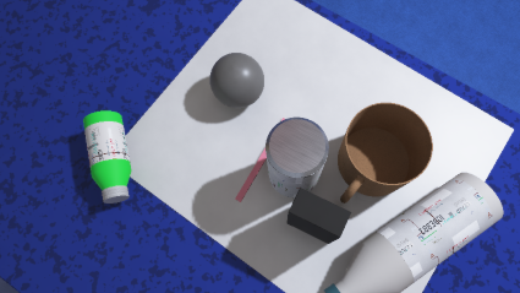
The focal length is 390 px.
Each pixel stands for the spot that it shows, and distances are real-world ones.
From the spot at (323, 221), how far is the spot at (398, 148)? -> 18.7 centimetres.
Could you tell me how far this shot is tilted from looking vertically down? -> 18°.
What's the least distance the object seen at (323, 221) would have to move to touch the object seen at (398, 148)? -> 1.9 centimetres.
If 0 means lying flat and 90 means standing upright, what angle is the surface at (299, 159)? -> 0°.
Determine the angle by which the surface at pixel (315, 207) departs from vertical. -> 90°.
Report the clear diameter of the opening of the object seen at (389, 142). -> 9.7 centimetres.
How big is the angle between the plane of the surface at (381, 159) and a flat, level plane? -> 0°.
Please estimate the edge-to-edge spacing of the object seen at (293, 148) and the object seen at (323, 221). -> 0.7 centimetres.
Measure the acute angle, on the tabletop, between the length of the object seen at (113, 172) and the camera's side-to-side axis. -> 75°.
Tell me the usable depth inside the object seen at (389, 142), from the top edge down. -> 7.7 centimetres.
